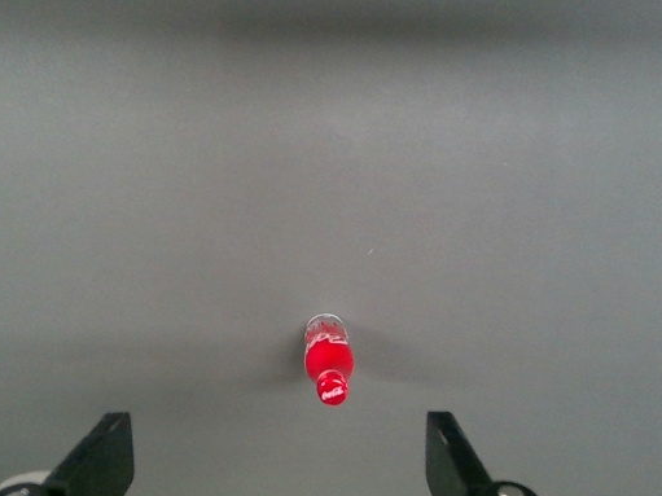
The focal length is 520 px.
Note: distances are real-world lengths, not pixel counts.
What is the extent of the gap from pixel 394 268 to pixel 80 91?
42.7cm

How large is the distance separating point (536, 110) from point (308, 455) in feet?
1.678

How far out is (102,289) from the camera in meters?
0.623

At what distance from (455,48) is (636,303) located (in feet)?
1.264

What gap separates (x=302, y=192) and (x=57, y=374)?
38.7 centimetres

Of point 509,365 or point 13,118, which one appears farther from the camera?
point 509,365

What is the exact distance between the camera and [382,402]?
2.179 ft

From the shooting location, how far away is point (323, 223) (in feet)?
2.056

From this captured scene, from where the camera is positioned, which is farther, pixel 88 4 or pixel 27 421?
pixel 27 421

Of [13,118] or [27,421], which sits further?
[27,421]

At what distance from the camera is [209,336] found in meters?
0.637

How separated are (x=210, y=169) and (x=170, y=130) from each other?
0.212 ft

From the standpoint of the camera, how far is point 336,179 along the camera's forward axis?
2.030ft

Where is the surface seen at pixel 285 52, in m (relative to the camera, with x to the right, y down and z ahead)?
(-0.053, -0.227, 0.593)

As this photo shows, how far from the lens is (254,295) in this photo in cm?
63.3

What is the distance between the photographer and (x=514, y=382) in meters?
0.668

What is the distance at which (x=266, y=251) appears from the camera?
62.7 centimetres

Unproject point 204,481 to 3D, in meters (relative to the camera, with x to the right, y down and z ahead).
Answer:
(-0.167, 0.306, 0.672)

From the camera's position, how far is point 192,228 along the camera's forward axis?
0.618 m

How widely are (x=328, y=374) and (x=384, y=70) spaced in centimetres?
35.2

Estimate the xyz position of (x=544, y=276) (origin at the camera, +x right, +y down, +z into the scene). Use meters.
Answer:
(0.262, 0.035, 0.648)
